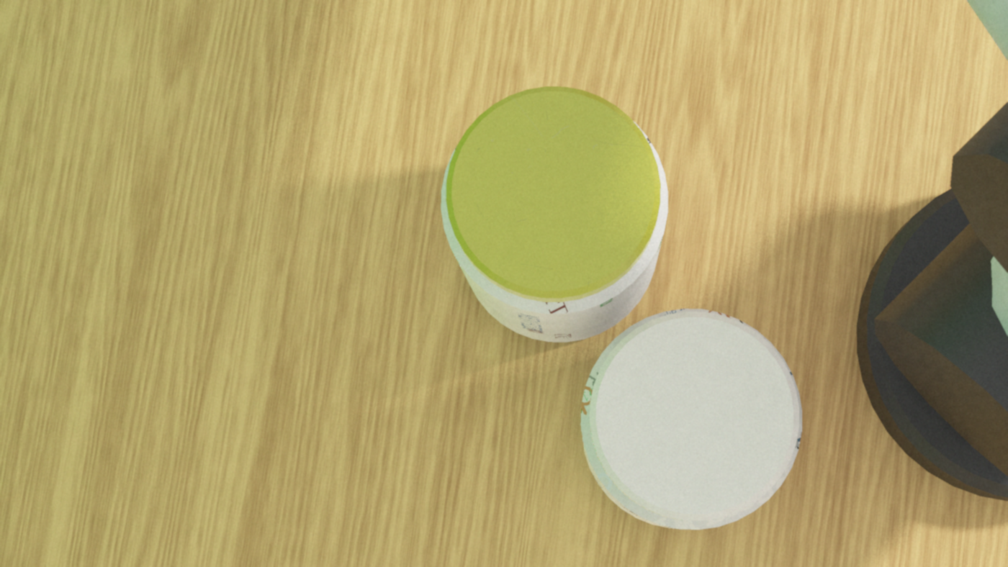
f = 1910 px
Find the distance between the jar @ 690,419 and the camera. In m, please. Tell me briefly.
Around 0.599 m.
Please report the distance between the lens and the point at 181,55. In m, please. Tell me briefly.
Close to 0.735 m.
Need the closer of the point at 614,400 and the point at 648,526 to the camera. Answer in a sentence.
The point at 614,400 sits closer.
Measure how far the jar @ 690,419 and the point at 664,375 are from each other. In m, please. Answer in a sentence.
They're about 0.016 m apart.
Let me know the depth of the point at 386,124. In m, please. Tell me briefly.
Depth: 0.728 m.
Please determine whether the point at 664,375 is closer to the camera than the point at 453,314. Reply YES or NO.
YES
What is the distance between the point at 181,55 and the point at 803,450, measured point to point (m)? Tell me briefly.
About 0.279 m, straight-line.
